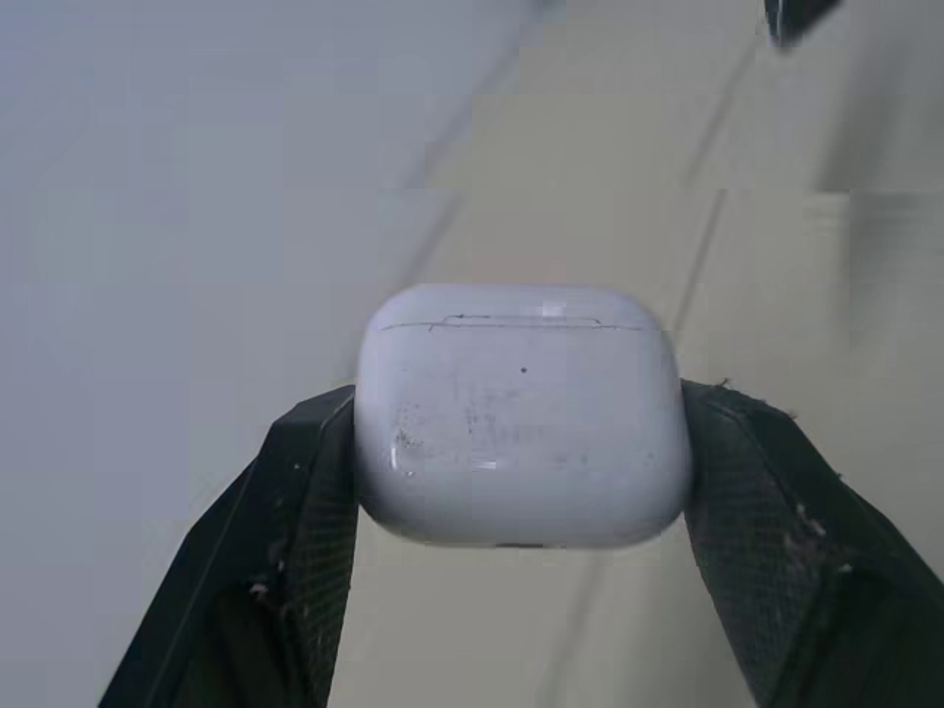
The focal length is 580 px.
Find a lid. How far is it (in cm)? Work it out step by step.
Location: (518, 304)
Endpoints: (382, 307), (643, 307)
Apparent span = 643 - 382 = 261 px
Physical span ≈ 4.3 cm
Depth = focal length × physical span / apparent span = 580 × 4.3 / 261 = 9.6 cm
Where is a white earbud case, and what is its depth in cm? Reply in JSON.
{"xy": [521, 413], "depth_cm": 8.0}
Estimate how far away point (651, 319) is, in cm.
9.5
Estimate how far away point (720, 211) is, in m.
0.29
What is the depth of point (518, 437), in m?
0.08
